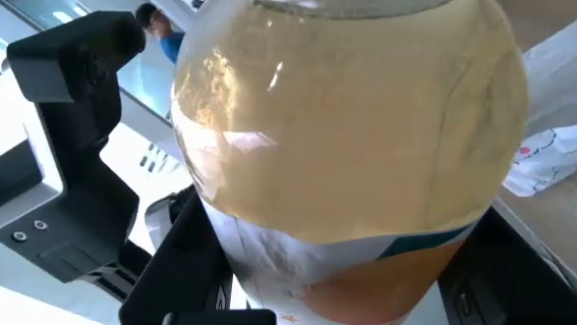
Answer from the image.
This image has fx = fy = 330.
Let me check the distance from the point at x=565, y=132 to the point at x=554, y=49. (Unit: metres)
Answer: 0.194 m
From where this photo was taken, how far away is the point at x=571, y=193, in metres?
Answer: 0.465 m
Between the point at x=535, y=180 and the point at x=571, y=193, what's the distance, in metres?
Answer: 0.046 m
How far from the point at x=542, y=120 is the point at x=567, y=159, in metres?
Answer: 0.134 m
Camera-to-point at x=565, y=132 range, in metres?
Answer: 0.447 m
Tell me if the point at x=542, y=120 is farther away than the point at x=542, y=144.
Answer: yes
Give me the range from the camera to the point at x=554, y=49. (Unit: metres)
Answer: 0.549 m
